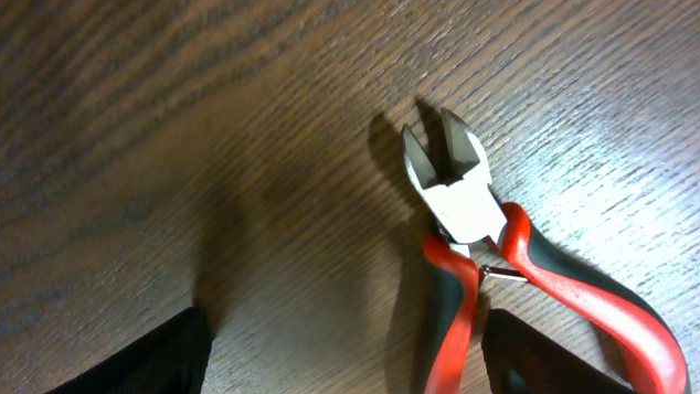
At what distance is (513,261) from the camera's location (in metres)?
0.08

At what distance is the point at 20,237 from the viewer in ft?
0.29

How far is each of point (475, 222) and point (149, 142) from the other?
0.08m

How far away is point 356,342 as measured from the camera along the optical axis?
0.10m

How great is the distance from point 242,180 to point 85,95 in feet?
0.13

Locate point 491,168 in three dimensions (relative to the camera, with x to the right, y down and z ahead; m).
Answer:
(0.034, -0.007, 0.086)

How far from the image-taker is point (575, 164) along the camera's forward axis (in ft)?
0.28

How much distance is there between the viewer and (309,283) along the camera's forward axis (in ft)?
0.31

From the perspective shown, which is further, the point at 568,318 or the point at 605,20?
the point at 568,318

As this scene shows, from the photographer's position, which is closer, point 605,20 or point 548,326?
point 605,20

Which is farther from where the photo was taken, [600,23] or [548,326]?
[548,326]

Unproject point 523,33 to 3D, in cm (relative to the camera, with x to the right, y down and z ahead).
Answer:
(3.7, -3.5, 7.6)

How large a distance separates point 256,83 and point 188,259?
48mm

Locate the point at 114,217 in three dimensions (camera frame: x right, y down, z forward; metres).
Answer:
(-0.058, 0.005, 0.087)

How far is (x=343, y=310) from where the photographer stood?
0.10m

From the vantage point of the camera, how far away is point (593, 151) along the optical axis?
85mm

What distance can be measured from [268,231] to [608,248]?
8.8cm

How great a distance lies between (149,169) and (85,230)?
0.02 m

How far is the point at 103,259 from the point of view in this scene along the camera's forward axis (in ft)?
0.30

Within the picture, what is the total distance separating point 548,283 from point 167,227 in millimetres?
93

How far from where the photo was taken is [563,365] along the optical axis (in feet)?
0.21
